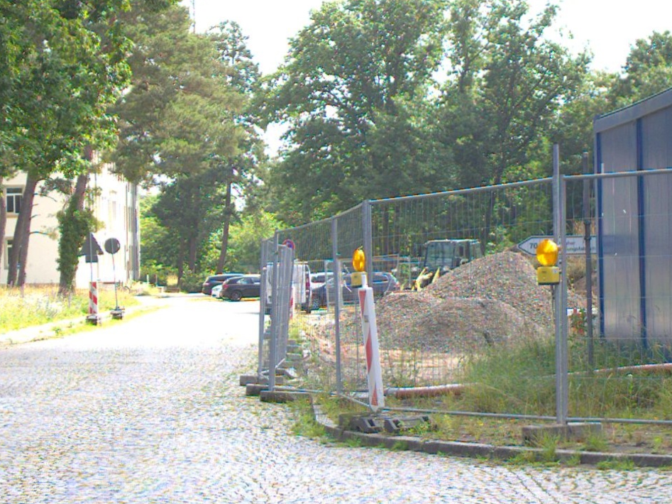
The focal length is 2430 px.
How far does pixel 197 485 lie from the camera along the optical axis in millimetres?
16305

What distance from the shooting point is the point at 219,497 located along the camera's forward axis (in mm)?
15487

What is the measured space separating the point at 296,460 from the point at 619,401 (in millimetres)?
3805

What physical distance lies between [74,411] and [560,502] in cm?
1142

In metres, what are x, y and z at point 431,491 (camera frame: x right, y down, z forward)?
(0.62, 1.55, 15.82)

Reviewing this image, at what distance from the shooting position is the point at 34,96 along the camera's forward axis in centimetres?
5510

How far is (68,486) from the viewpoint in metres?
16.4

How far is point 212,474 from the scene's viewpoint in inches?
678

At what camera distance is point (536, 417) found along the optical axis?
21.8 metres

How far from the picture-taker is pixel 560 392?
21938mm

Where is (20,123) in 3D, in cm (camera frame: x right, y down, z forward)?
(-710, -287, 5456)

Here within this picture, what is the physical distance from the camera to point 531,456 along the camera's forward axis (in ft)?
59.7

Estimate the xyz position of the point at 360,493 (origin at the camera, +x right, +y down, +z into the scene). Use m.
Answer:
(0.16, 1.55, 15.68)

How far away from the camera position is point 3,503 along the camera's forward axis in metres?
15.2
